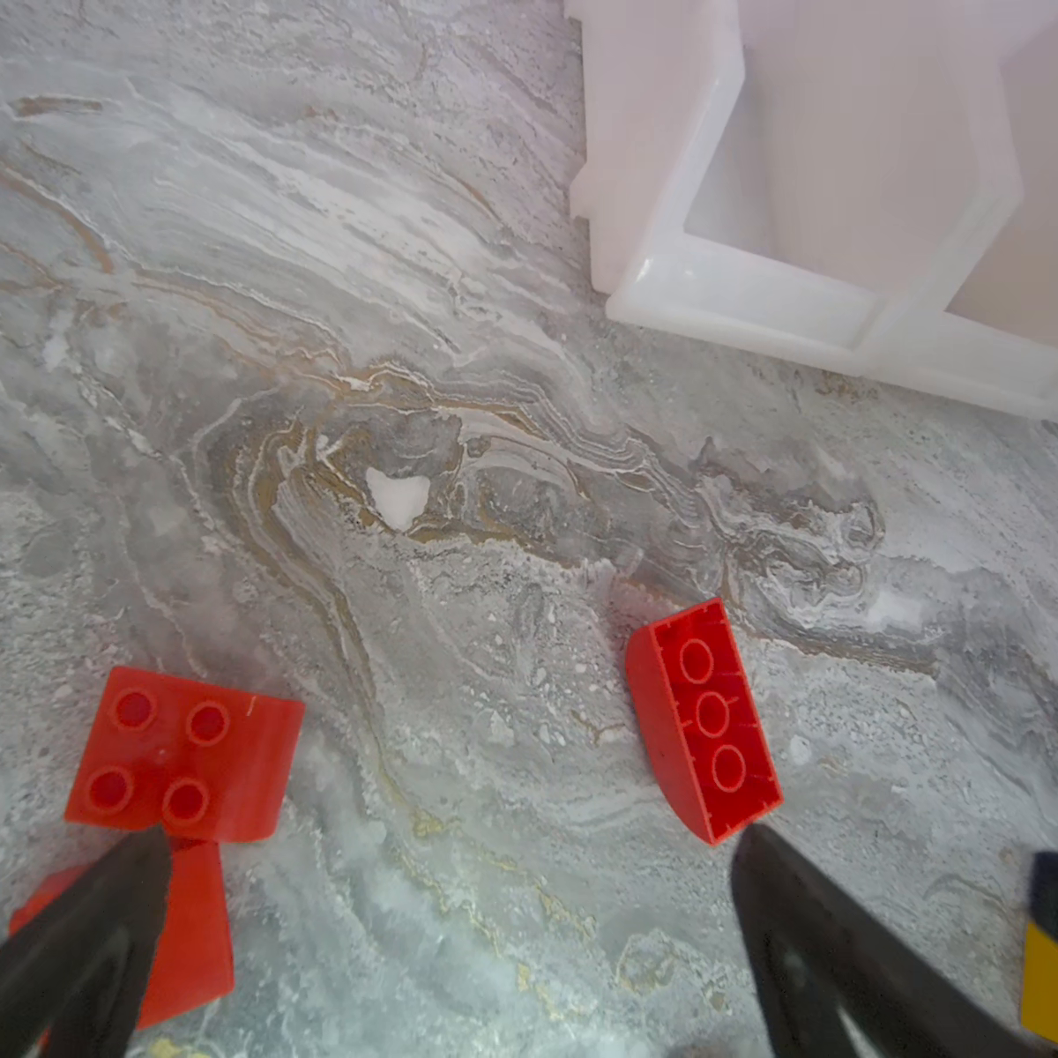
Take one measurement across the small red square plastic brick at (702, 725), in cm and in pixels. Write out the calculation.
Real size ~ 3.8 cm
Edges: (644, 743), (755, 709)
Size in pixels = sqrt((755 - 644)**2 + (743 - 709)**2) = 116 px
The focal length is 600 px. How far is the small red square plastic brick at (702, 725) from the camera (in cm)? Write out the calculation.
Depth = focal length * real size / size in pixels = 600 * 3.8 / 116 = 19.7 cm
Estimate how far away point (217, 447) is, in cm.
17.3
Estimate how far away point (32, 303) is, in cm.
16.3
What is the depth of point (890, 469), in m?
0.274
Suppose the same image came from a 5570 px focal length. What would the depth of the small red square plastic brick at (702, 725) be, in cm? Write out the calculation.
Depth = focal length * real size / size in pixels = 5570 * 3.8 / 116 = 182.5 cm
